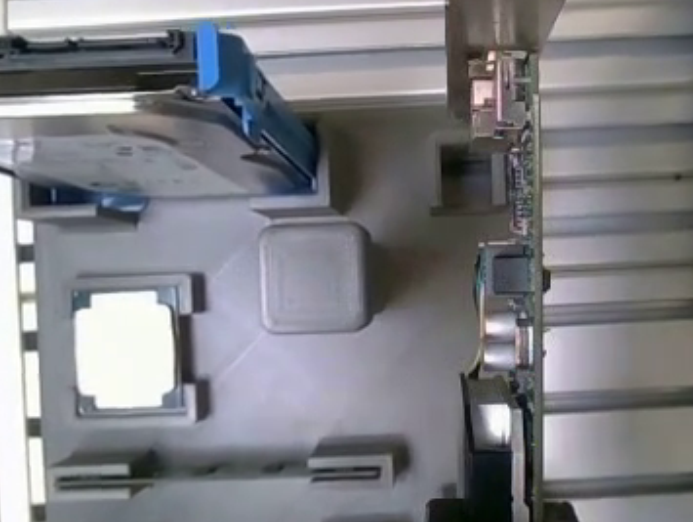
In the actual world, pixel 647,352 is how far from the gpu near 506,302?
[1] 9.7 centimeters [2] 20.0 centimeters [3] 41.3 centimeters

2

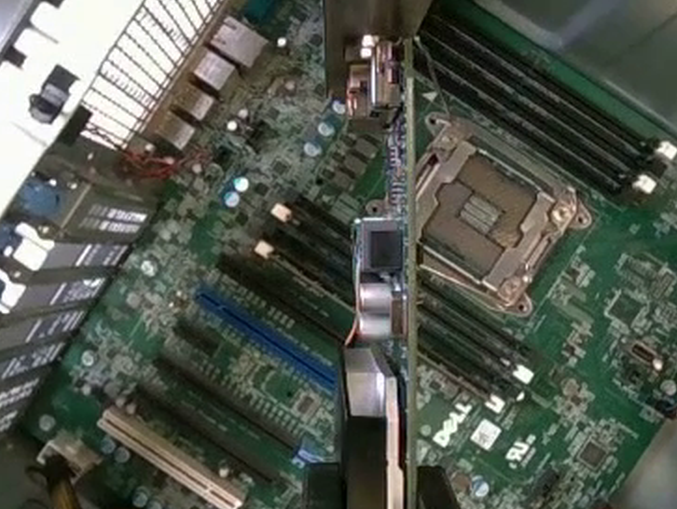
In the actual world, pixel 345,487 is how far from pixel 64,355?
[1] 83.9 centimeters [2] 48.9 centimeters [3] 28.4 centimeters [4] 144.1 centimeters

3

